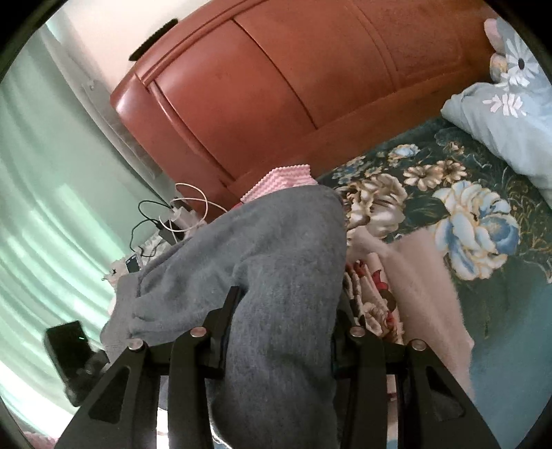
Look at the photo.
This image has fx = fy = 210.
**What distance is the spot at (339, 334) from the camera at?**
3.1 in

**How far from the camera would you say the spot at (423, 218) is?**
11.7 in

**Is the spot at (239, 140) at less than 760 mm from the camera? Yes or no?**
yes

